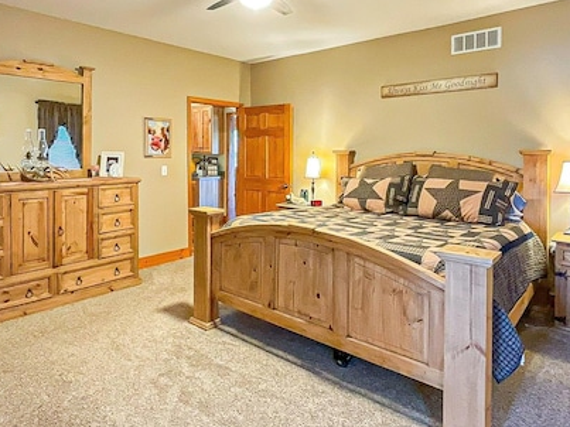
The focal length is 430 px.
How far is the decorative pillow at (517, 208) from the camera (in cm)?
362.2
